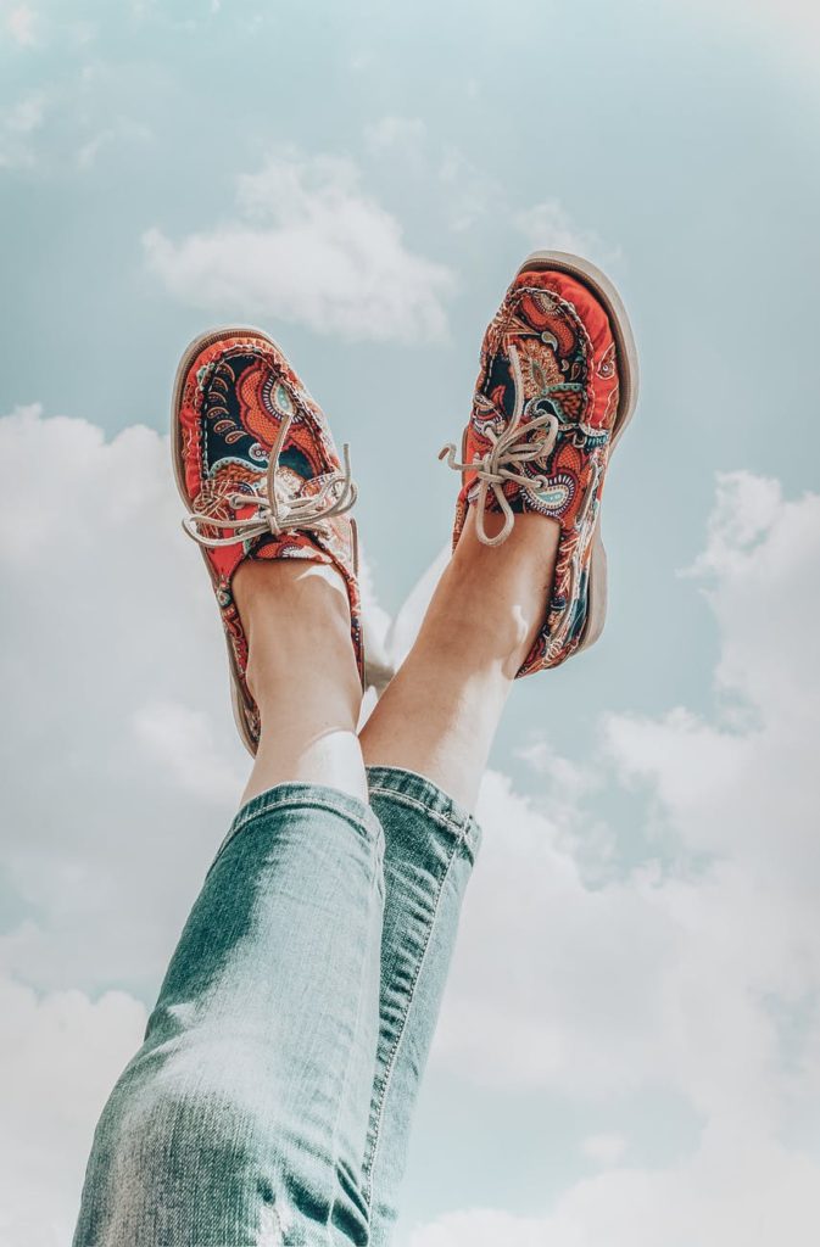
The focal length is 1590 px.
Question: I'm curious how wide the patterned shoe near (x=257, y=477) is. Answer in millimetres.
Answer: 97 mm

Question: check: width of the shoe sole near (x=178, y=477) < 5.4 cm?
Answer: no

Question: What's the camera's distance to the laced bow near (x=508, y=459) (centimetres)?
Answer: 87.2 cm

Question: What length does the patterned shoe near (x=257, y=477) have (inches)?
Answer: 9.7 in

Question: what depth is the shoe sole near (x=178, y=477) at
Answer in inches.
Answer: 37.1 in

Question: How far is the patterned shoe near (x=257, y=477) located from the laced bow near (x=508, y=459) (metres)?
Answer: 0.150 m

